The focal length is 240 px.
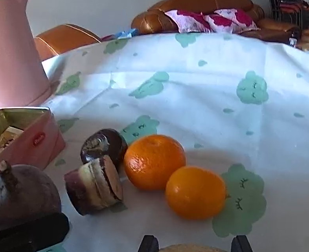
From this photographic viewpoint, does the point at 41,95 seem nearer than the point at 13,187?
No

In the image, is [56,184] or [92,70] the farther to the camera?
[92,70]

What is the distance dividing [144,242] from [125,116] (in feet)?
0.679

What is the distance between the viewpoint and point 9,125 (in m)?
0.328

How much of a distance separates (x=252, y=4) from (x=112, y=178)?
383.0 centimetres

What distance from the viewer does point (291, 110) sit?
0.259m

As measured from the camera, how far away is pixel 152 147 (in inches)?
6.96

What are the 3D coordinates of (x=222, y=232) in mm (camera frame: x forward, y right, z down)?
(141, 43, 68)

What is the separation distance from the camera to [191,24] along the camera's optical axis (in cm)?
229.2

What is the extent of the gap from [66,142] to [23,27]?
0.834 ft

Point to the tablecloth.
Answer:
(288, 153)

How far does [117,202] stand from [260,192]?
0.108m

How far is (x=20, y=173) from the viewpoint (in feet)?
0.377

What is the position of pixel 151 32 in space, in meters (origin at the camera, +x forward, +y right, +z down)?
(2.439, -0.068, -0.996)

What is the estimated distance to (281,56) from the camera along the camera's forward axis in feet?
1.003

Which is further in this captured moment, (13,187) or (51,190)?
(51,190)

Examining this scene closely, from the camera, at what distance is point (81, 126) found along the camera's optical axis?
297mm

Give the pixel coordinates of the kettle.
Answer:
(1, 54)

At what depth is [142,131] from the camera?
0.855 feet
